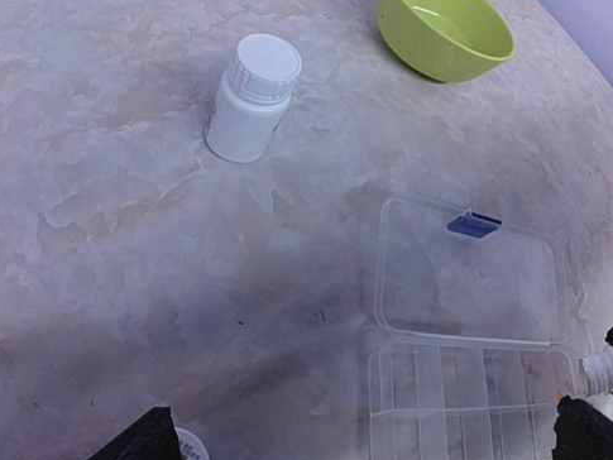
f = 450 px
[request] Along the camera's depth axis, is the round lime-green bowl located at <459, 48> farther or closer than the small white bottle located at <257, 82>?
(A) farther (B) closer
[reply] (A)
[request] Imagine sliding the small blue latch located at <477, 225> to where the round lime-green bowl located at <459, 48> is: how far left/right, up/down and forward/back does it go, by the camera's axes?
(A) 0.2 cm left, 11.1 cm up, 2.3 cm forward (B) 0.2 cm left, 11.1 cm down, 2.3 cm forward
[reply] (A)
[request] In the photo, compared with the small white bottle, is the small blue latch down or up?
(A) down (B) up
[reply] (A)
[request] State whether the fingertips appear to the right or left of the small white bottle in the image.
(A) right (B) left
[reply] (A)
